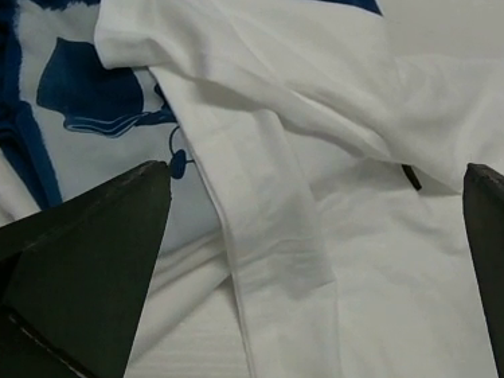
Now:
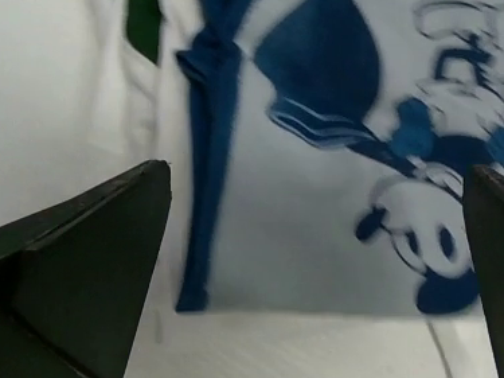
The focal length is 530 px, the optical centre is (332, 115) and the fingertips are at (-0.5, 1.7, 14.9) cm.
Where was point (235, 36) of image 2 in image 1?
[18, 97]
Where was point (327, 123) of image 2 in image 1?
[115, 122]
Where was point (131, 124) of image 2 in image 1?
out of view
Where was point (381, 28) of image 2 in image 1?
[119, 52]
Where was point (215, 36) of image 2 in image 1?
[4, 108]
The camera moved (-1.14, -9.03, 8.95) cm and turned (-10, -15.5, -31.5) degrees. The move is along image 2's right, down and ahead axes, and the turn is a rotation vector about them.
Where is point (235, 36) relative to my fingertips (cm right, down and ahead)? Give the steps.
Same point in image 1: (18, 97)
Lens distortion: small
Without the rotation = (18, 97) rotated by (10, 15.5, 31.5) degrees = (248, -103)
Parallax in y = -103 - 36 = -139 px
Pixels from centre = -103 - 115 = -218 px
Depth = (focal length × move down - pixels from centre × move ahead) / parallax = (530 × (-9.03) - (-218) × 8.95) / (-139) = (-4785.9 - (-1951.1)) / (-139) = -2834.8 / (-139) = 20.4 cm
Right of the camera = (x - centre x) × depth / focal length = (235 - 332) × 20.4 / 530 = -3.7 cm
Down from the camera = (y - centre y) × depth / focal length = (36 - 115) × 20.4 / 530 = -3.0 cm
From the fingertips = (right, down, depth) - fingertips = (-3.7, -3.0, 20.4) - (-0.5, 1.7, 14.9) = (-3.2, -4.7, 5.5) cm
If I closed now, would that point be between the fingertips? no
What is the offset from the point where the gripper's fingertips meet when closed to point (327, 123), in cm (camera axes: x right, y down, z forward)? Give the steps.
Same point in image 1: (115, 122)
Lens distortion: small
Without the rotation = (115, 122) rotated by (10, 15.5, 31.5) degrees = (310, -38)
Parallax in y = -38 - 123 = -161 px
Pixels from centre = -38 - 115 = -153 px
Depth = (focal length × move down - pixels from centre × move ahead) / parallax = (530 × (-9.03) - (-153) × 8.95) / (-161) = (-4785.9 - (-1369.35)) / (-161) = -3416.55 / (-161) = 21.2 cm
Right of the camera = (x - centre x) × depth / focal length = (327 - 332) × 21.2 / 530 = -0.2 cm
Down from the camera = (y - centre y) × depth / focal length = (123 - 115) × 21.2 / 530 = 0.3 cm
From the fingertips = (right, down, depth) - fingertips = (-0.2, 0.3, 21.2) - (-0.5, 1.7, 14.9) = (0.3, -1.4, 6.3) cm
If I closed now, would that point be between the fingertips? no
